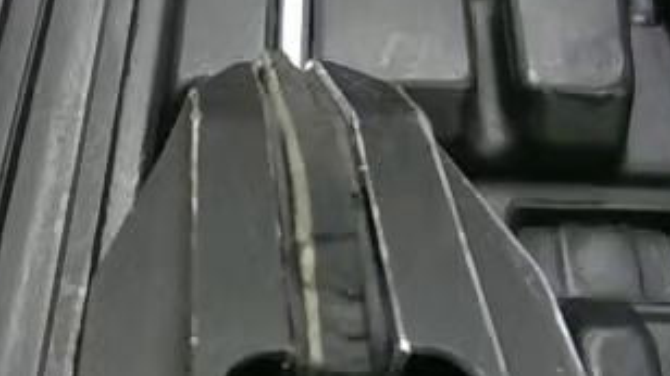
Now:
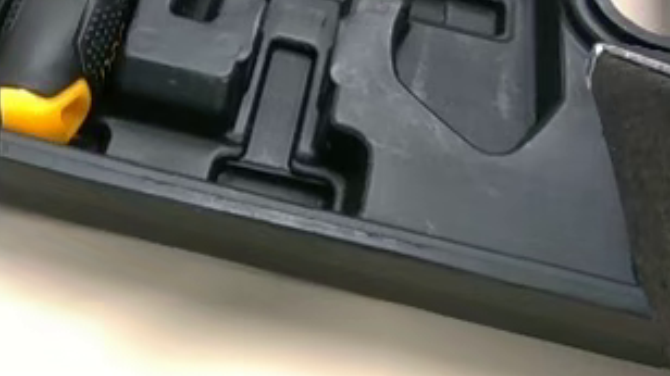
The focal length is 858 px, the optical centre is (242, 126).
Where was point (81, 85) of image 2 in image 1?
out of view
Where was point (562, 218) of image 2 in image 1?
out of view
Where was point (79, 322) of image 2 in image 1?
out of view
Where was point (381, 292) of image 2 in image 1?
out of view
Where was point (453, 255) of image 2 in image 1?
out of view
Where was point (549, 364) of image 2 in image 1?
out of view
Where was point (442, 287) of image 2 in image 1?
out of view
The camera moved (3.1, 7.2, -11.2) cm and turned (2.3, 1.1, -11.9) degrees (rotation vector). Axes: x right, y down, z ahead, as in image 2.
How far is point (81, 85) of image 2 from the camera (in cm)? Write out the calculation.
Same point in image 1: out of view, so can't triangulate
Estimated depth ≈ 18.1 cm
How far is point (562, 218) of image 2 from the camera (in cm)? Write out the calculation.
Same point in image 1: out of view, so can't triangulate
Estimated depth ≈ 17.7 cm
